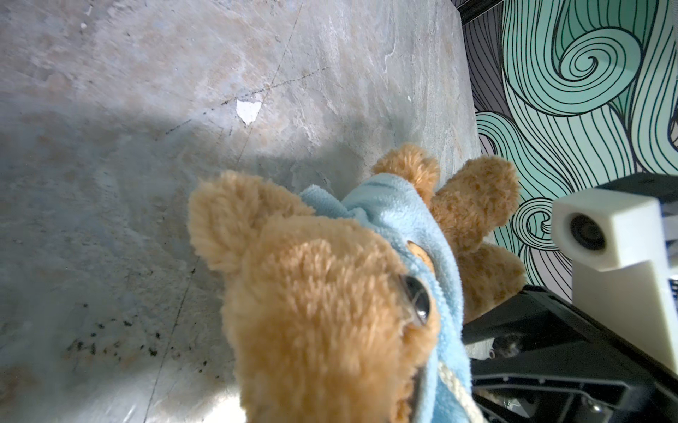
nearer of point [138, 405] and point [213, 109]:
point [138, 405]
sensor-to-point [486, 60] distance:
0.589 metres
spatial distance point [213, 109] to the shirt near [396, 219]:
0.128 metres
